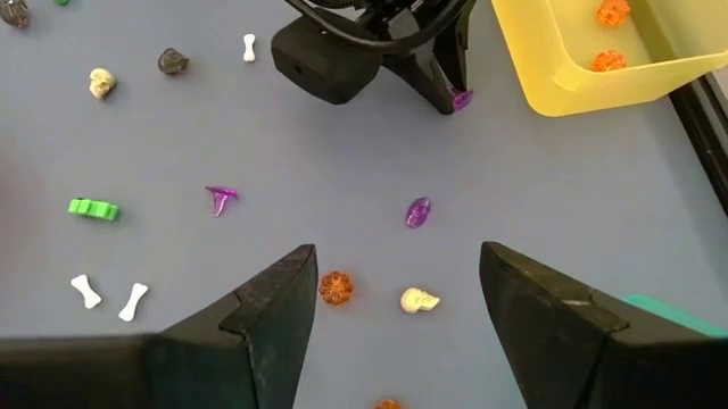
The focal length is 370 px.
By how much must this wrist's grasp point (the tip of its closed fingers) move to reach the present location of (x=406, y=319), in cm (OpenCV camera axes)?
(1.9, 5.9, 13.9)

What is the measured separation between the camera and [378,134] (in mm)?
288

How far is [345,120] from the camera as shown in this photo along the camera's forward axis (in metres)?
0.292

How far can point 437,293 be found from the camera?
0.829 feet

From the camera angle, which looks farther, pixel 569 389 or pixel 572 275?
pixel 572 275

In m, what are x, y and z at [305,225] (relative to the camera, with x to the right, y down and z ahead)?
(-0.041, 0.016, 0.269)

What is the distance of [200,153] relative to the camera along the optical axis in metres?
0.287

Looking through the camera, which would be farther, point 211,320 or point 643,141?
point 643,141

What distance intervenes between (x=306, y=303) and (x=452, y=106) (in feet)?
0.765

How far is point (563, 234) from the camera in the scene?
262 mm

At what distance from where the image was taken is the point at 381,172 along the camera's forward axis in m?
0.279

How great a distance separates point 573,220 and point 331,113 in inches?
7.78

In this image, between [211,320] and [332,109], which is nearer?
[211,320]

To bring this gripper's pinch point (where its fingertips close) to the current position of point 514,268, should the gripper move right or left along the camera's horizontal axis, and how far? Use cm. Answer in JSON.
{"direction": "right", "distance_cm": 2.5}

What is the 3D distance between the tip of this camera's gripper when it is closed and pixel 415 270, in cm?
15.3

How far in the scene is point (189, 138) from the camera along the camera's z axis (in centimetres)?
29.1

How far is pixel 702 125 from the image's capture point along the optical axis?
0.273 metres

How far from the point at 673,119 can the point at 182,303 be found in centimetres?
39.1

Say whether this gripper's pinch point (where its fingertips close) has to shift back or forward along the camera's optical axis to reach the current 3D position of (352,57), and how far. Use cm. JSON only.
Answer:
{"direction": "forward", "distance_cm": 9.2}

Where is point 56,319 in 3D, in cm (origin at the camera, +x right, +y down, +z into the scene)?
(-21.1, 8.0, 25.4)

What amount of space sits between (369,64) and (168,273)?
7.77 inches

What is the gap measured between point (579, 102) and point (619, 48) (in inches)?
3.66

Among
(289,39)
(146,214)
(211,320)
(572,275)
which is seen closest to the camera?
(211,320)

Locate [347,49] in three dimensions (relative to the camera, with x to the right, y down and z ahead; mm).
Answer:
(-8, -84, 202)

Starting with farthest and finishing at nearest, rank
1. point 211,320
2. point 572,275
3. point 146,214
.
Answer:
point 146,214, point 572,275, point 211,320

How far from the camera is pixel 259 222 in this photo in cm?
27.0

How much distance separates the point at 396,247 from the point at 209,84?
0.202 meters
